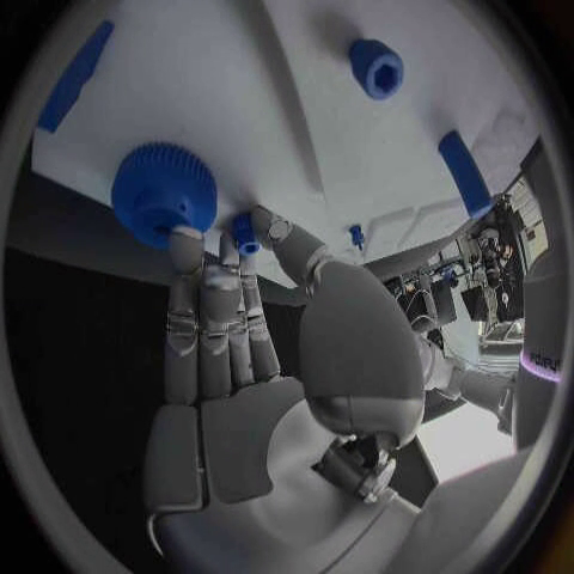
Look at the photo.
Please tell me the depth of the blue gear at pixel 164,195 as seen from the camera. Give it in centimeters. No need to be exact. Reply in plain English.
Depth: 6 centimetres.

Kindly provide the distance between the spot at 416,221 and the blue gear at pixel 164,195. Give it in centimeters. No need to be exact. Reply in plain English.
That's roughly 24 centimetres.

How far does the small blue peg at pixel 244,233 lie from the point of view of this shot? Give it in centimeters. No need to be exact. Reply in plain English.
Approximately 11 centimetres.

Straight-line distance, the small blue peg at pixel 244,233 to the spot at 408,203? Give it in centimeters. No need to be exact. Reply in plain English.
Best guess: 16 centimetres.

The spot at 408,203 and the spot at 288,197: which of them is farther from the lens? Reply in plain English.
The spot at 408,203 is the more distant one.

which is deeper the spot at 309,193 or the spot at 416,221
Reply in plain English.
Farther: the spot at 416,221

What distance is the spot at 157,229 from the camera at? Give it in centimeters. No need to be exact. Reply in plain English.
Maybe 7 centimetres.

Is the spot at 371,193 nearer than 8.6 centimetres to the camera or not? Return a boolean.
False

